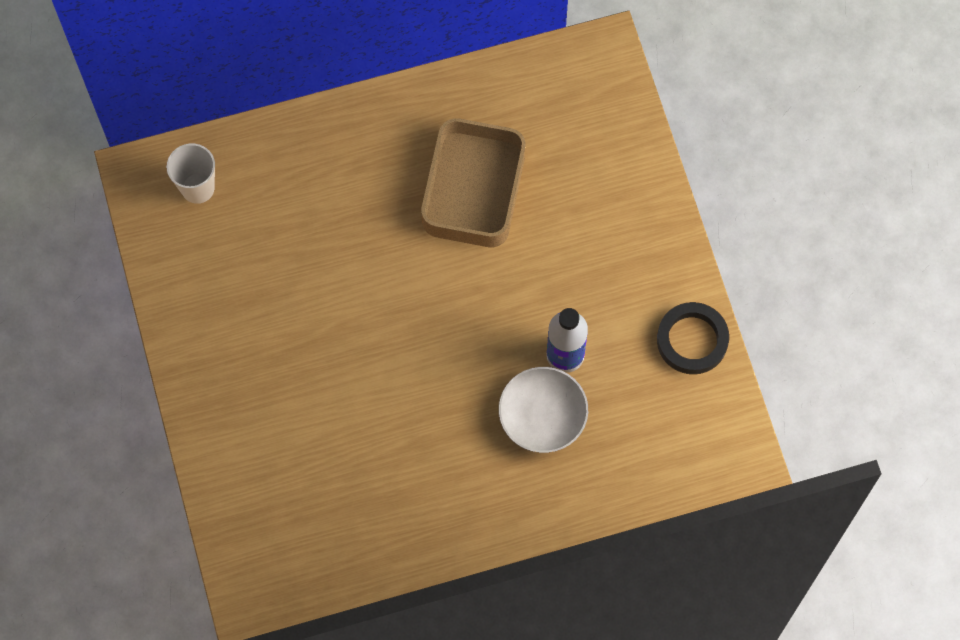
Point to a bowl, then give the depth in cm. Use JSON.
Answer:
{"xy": [543, 409], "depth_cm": 346.9}

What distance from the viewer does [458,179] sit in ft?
11.792

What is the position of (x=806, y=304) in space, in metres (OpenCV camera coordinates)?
(0.627, -0.030, 4.351)

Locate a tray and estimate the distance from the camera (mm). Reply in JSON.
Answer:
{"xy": [473, 182], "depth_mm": 3593}

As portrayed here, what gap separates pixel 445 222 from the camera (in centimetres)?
357.1

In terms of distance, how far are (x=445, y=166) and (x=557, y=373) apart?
1.294 feet

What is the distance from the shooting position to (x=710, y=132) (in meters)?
4.469

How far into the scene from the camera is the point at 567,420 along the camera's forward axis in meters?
3.462

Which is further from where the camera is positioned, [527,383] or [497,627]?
[527,383]

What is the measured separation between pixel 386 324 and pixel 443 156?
295 millimetres

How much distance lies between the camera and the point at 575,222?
357.3cm

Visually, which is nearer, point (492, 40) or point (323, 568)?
point (323, 568)

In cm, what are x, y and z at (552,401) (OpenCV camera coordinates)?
(11.1, 12.5, 347.3)

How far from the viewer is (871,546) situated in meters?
4.196

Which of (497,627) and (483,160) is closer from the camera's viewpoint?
(497,627)

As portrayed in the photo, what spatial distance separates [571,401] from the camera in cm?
346.6

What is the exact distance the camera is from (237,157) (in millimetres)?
3611

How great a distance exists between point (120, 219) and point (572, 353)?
2.481ft

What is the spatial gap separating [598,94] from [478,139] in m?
0.209
